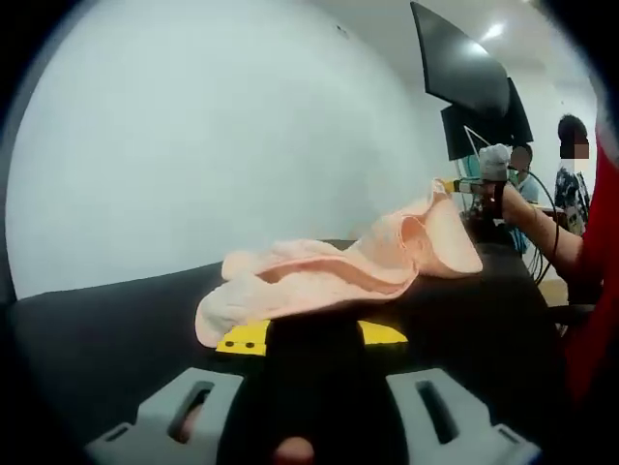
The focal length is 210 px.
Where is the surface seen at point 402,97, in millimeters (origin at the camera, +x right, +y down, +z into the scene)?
(889, -1357, 1600)

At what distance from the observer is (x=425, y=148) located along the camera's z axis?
74.37 inches

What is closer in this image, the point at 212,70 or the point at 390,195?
the point at 212,70

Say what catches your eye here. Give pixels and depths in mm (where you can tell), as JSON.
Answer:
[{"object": "peach towel", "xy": [329, 271]}, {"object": "red sleeve", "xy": [600, 291]}, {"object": "person", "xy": [573, 174]}, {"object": "black table", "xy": [106, 339]}, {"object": "white wall", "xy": [193, 145], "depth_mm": 465}]

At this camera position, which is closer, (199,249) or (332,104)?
(199,249)

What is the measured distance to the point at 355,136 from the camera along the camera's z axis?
3.287 feet

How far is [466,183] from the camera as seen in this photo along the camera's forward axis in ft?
1.193

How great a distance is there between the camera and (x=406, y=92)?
1687mm

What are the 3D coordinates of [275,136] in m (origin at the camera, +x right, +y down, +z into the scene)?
(-0.139, -0.339, 0.661)

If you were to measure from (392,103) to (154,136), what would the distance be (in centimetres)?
171.9

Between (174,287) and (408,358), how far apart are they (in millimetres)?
399

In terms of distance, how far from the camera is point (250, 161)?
601mm

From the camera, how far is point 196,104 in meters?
0.447

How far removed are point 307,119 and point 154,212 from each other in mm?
668

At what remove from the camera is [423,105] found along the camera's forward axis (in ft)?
6.363

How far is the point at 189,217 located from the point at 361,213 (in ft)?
2.614

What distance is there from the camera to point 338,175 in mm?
899

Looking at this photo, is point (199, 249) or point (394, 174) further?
point (394, 174)
